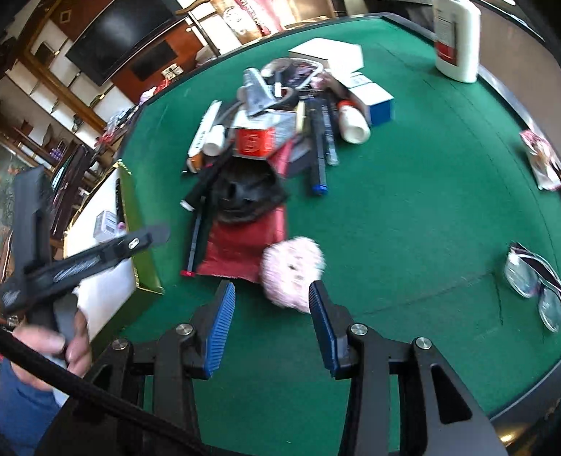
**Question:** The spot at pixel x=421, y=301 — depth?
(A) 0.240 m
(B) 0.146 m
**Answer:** (B)

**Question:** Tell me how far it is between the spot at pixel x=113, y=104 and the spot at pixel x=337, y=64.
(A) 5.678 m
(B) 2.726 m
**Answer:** (B)

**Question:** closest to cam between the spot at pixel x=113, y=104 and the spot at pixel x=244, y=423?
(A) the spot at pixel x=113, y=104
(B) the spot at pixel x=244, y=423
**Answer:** (B)

